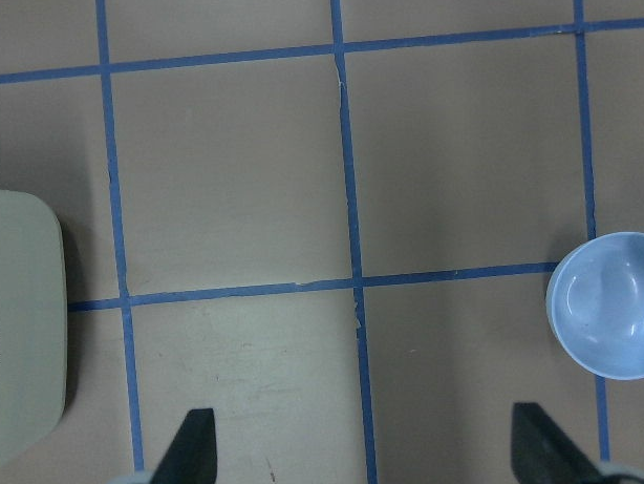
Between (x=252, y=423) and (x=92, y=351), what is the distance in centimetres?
18.1

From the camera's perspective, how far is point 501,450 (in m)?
0.50

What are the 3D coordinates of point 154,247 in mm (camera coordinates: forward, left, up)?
(499, 172, -5)

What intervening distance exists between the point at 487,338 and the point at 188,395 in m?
0.31

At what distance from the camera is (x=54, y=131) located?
498 mm

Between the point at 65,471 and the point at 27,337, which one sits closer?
the point at 27,337

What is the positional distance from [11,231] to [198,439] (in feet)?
1.22

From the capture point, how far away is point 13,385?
15.96 inches

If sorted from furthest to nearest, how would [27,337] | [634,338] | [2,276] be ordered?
[634,338]
[27,337]
[2,276]

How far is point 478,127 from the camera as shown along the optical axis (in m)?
0.49

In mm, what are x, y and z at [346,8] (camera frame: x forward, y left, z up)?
(491, -25, 235)

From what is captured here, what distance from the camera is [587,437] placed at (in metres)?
0.50

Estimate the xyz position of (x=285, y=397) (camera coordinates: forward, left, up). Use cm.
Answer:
(50.0, 3.7, -16.0)

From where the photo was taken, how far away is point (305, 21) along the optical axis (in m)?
0.49

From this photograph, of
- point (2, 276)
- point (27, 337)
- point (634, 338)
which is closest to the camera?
point (2, 276)

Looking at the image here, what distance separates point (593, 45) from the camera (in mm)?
488

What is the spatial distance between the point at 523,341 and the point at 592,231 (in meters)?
0.13

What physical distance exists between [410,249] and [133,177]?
29.2 centimetres

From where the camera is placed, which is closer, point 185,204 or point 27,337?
point 27,337

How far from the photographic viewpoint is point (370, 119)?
49.3 cm

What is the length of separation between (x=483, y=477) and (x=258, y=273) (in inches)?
12.29

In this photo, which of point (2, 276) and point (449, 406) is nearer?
point (2, 276)

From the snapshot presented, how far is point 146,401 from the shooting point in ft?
1.65
